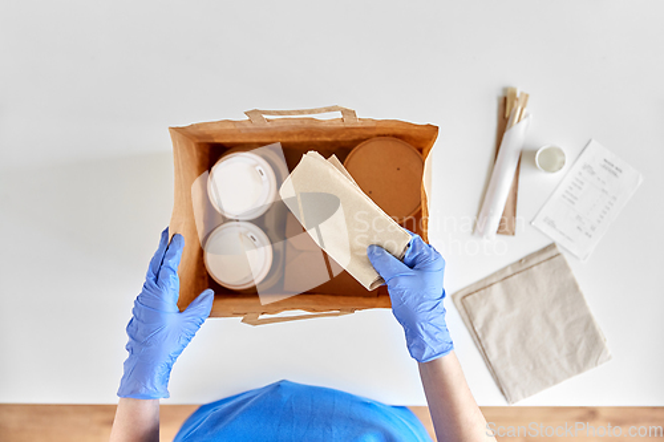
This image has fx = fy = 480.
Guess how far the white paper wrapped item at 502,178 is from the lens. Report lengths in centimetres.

64.8

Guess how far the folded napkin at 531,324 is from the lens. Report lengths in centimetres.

67.7

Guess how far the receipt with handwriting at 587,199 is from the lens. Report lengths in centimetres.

67.2

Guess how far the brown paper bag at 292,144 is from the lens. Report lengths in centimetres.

62.1

